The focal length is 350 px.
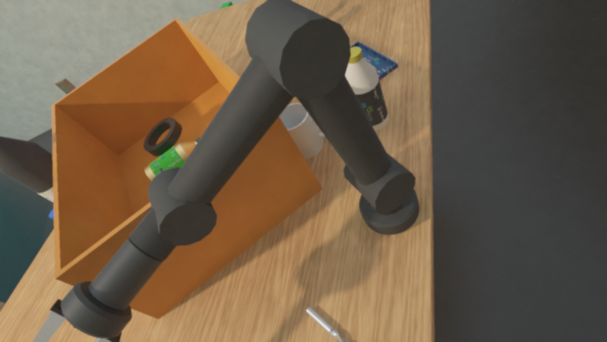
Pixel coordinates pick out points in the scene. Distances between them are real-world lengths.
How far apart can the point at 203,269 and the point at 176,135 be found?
37.6 cm

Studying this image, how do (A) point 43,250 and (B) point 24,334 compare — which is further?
(A) point 43,250

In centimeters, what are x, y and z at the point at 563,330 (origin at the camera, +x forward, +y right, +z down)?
(107.5, 80.7, 49.2)

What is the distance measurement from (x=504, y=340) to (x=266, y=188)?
101.0 centimetres

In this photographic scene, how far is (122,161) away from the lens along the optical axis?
1.03m

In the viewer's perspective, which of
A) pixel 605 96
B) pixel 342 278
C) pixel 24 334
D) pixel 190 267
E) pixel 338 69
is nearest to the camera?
pixel 338 69

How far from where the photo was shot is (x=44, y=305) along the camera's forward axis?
798 millimetres

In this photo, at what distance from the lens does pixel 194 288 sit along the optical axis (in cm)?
66.0

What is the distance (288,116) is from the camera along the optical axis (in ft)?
2.47

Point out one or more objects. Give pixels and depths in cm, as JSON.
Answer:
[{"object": "mug", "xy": [303, 131], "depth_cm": 69.9}, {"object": "bottle", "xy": [367, 88], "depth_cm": 64.6}]

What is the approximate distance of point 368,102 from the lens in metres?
0.67

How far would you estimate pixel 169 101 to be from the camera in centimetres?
104.4

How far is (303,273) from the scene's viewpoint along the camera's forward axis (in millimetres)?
602

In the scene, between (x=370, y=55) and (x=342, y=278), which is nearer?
(x=342, y=278)

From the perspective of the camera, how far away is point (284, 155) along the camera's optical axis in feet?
1.94

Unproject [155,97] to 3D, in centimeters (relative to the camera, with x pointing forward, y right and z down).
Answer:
(101.6, -43.4, -21.5)

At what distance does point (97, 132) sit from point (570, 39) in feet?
6.94

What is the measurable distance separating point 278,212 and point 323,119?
1.048ft
